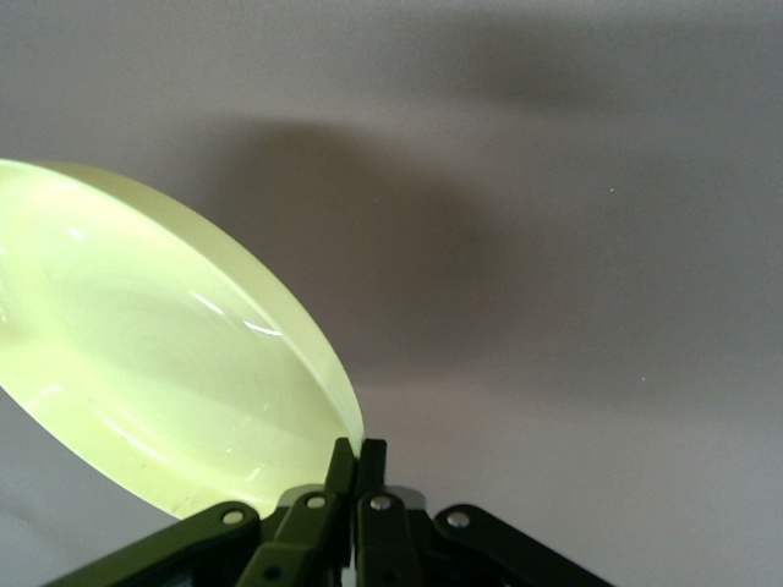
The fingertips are 15 cm off the work surface.
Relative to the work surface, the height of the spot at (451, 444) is 0 cm.
